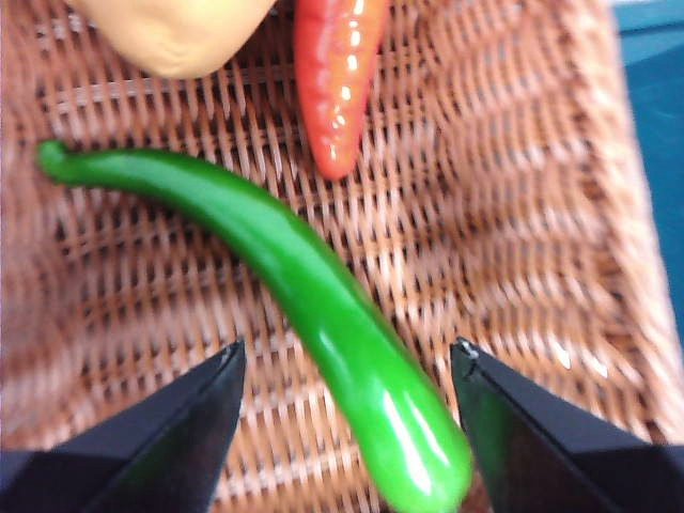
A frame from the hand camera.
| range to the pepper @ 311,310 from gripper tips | 2 cm. |
